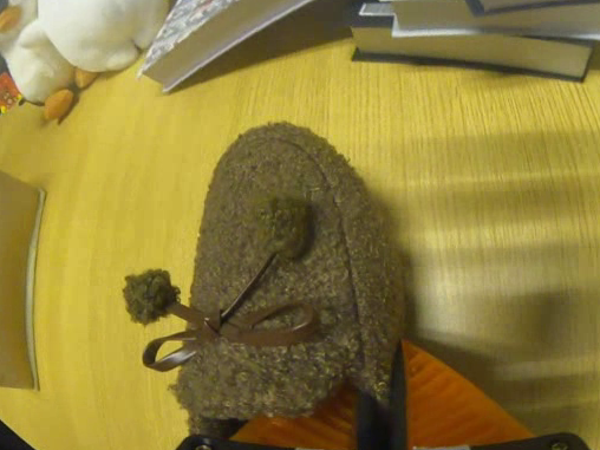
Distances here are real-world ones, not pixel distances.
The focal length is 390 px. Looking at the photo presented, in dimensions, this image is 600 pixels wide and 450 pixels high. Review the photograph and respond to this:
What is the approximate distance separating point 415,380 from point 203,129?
0.264 meters

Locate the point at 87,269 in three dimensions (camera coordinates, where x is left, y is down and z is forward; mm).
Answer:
(200, 50, 322)

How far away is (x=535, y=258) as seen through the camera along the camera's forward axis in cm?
17.1

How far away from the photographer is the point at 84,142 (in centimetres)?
38.5

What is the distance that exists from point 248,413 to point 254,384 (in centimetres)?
1.1

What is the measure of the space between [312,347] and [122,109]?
0.365 m

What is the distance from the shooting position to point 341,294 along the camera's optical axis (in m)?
0.126

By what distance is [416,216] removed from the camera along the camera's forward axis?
206 millimetres

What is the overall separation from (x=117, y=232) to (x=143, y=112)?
0.439 feet

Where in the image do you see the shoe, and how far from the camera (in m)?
(294, 276), 0.135 m

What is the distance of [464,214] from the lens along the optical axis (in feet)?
0.637

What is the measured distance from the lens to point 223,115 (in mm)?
295

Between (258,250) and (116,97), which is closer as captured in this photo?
(258,250)

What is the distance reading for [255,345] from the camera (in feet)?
0.405

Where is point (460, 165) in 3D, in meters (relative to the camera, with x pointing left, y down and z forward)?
(-0.089, -0.038, 0.202)

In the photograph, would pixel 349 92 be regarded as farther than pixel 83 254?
No

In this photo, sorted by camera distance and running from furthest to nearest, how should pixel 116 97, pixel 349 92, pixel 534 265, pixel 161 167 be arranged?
pixel 116 97 > pixel 161 167 > pixel 349 92 > pixel 534 265

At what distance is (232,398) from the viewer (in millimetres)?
110
